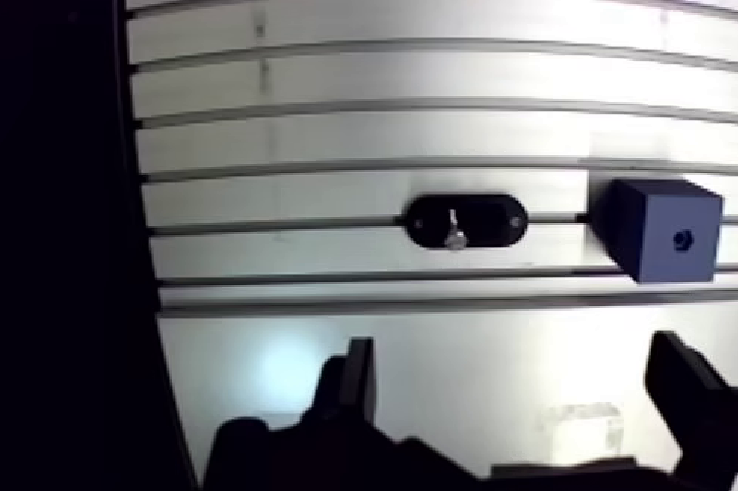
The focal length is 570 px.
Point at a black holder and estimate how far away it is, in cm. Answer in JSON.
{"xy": [500, 222], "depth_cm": 47.3}
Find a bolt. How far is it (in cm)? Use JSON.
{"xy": [456, 229], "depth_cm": 44.5}
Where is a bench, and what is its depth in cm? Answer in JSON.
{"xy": [530, 90], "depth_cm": 44.7}
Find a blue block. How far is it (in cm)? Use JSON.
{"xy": [644, 222], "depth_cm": 42.2}
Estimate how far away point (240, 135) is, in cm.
45.2
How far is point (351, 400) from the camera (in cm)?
13.2
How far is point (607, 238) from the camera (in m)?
0.48
